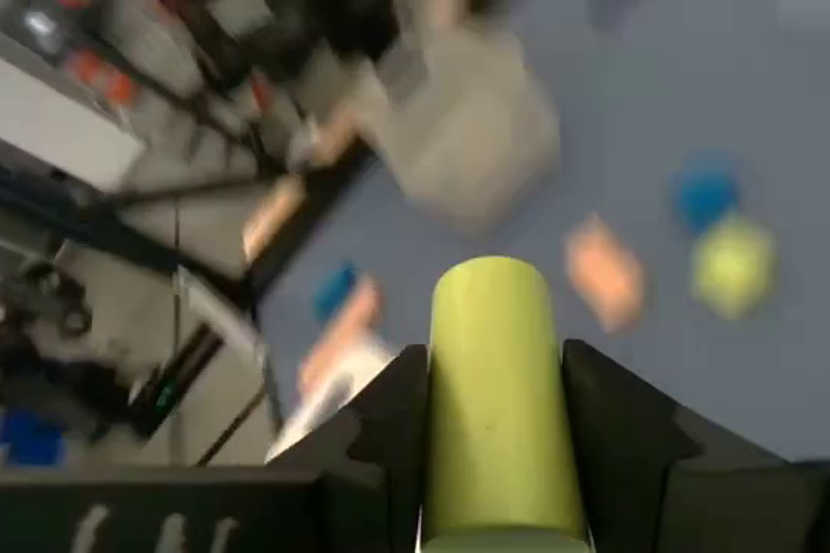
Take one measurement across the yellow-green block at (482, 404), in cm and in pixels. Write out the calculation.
Actual size ≈ 2.4 cm
Edges: (431, 405), (563, 403)
Size in pixels = sqrt((563 - 431)^2 + (405 - 403)^2) = 132 px
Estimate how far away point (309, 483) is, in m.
0.038
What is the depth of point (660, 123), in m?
0.354
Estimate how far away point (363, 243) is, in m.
0.552
